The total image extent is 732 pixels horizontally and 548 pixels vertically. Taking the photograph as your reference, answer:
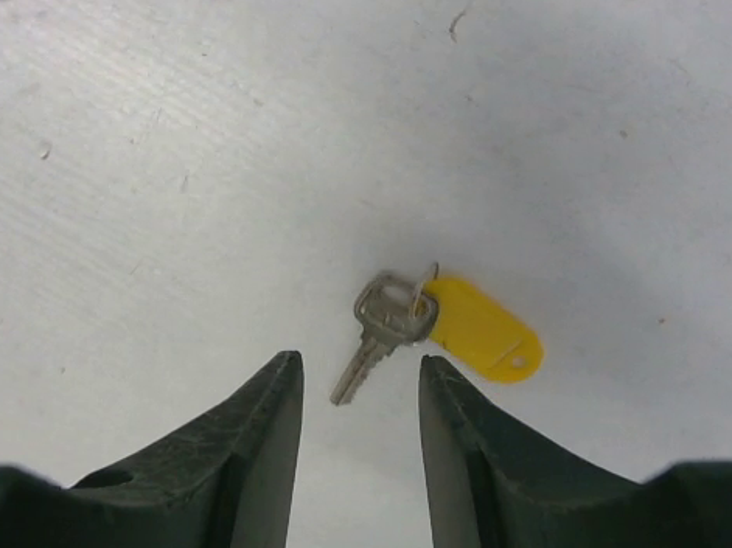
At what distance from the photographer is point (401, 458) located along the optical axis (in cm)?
21.8

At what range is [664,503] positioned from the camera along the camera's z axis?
0.04 metres

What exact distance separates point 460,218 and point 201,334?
0.09m

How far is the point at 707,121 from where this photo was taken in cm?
16.4

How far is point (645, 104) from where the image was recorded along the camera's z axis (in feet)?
0.53

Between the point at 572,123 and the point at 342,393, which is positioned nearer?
the point at 572,123

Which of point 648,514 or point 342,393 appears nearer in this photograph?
point 648,514

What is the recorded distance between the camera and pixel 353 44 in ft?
0.51

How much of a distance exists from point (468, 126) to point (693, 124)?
0.200 ft

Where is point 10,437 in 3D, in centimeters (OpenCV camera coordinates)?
(-12.7, 5.8, 21.6)

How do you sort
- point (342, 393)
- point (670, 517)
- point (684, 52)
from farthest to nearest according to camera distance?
point (342, 393)
point (684, 52)
point (670, 517)

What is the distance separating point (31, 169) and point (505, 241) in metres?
0.14

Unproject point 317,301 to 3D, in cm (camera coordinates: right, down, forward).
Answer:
(-1.5, 0.9, 19.0)

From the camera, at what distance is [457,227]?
0.18 m

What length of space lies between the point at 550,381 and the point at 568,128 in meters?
0.08

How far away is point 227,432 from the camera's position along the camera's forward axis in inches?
3.62

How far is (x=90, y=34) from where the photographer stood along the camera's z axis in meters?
0.16

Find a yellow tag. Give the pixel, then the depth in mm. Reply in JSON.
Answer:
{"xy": [487, 332], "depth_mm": 192}
